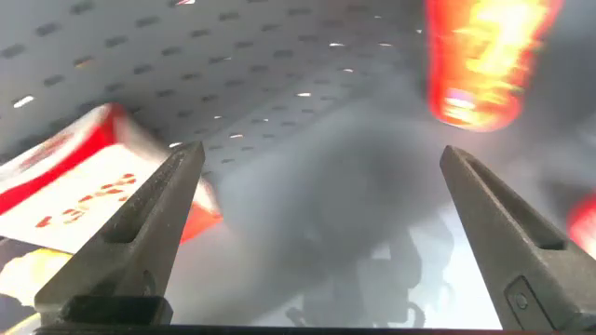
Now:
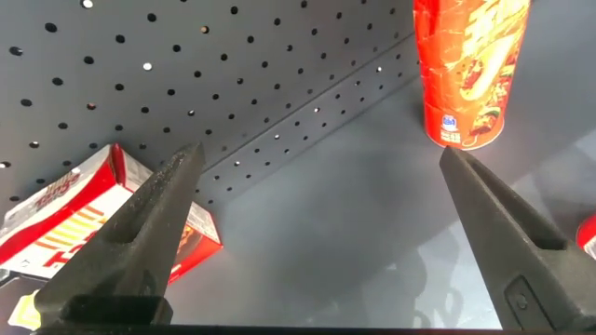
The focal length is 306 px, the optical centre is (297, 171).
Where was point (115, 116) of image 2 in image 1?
[108, 76]
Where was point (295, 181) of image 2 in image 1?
[294, 155]
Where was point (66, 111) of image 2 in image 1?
[55, 66]
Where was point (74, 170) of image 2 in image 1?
[67, 129]
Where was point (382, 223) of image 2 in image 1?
[381, 201]
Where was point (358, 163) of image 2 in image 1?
[360, 139]
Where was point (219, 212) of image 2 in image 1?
[218, 183]
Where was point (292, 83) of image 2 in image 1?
[296, 50]
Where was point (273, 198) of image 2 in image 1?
[271, 171]
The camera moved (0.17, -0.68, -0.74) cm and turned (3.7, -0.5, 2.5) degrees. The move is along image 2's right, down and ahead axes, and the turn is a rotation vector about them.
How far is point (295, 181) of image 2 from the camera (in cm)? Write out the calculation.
In image 1: (294, 155)
Lens distortion: small
With the camera's turn undone = (294, 155) rotated by (-3.7, 0.5, -2.5) degrees = (296, 175)
Shift in y = 175 - 181 = -6 px, too small to triangulate
Estimated depth ~ 32.4 cm
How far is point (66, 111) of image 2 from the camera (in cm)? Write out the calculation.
In image 1: (55, 66)
Lens distortion: small
With the camera's turn undone = (55, 66) rotated by (-3.7, 0.5, -2.5) degrees = (60, 98)
Shift in y = 98 - 111 = -13 px
Pixels from centre = 98 - 171 = -73 px
Depth = (focal length * move down - pixels from centre * move ahead) / shift = (306 * (-0.68) - (-73) * (-0.74)) / (-13) = (-208.08 - 54.02) / (-13) = -262.1 / (-13) = 20.2 cm
